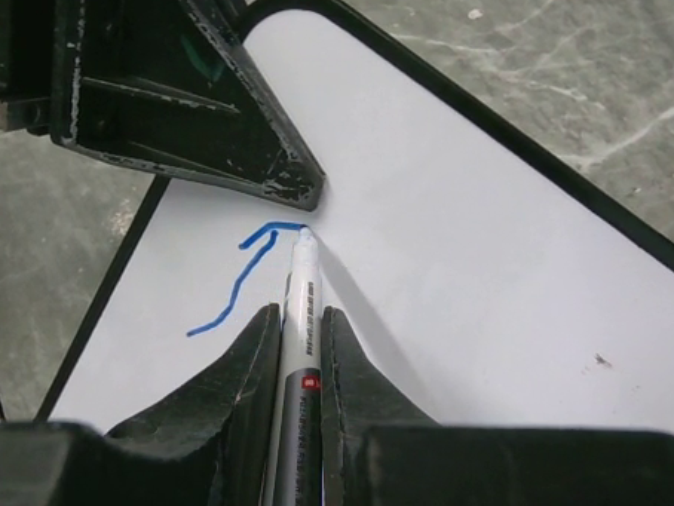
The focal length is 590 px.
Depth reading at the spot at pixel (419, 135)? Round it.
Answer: 18cm
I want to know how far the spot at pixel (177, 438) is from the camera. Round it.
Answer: 7cm
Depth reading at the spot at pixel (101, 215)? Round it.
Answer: 42cm
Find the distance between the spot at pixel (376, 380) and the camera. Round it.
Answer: 10cm
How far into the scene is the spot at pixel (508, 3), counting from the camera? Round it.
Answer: 45cm
